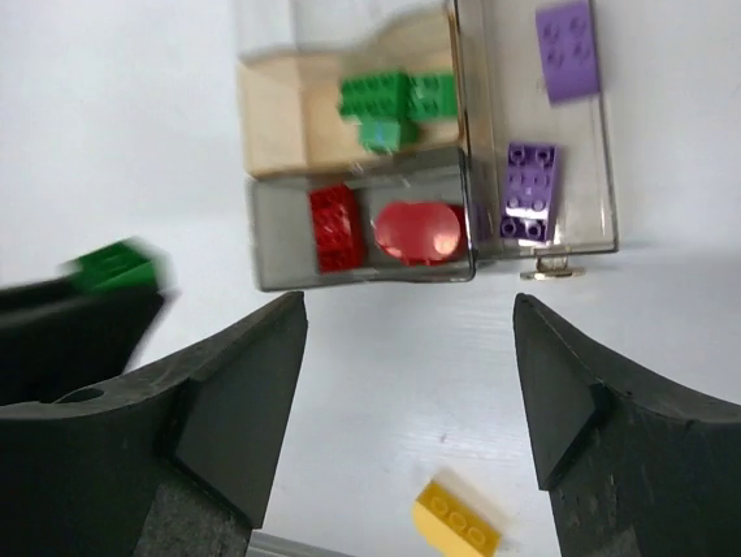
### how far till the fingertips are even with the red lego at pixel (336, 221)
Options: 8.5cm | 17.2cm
17.2cm

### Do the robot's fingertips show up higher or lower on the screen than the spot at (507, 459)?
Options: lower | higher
higher

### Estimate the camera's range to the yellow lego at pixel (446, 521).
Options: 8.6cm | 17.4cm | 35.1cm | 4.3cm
35.1cm

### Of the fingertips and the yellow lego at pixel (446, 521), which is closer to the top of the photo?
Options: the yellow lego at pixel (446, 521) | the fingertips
the fingertips

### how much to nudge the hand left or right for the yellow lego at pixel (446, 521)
Right 1.9cm.

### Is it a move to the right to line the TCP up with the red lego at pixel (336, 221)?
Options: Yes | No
No

